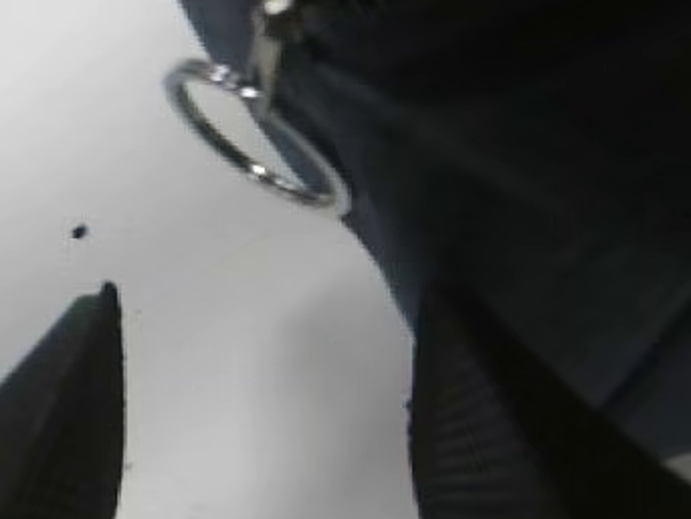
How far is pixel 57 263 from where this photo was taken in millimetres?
200

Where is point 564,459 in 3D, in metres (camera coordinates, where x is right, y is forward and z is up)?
(0.018, 0.084, -0.016)

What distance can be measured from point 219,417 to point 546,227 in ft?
0.344

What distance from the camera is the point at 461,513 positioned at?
4.07 inches

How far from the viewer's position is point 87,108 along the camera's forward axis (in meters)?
0.207

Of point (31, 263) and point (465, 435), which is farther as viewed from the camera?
point (31, 263)

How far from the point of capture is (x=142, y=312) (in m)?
0.196

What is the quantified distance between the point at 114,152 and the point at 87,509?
4.53 inches

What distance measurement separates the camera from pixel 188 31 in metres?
0.210

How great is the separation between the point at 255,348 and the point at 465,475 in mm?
97

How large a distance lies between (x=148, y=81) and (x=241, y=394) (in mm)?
69

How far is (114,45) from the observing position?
0.691ft

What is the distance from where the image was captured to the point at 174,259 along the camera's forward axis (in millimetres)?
199

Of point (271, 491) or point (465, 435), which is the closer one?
point (465, 435)

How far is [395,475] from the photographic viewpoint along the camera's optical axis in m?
0.186

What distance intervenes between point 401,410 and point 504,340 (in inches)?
3.42

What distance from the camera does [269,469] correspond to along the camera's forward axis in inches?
7.40

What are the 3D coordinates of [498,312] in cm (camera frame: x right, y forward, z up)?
(1.8, 12.0, -0.6)

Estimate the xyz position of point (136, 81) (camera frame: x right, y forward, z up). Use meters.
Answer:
(-0.045, 0.208, 0.038)

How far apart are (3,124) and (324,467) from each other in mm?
99

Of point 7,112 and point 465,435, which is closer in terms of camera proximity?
point 465,435
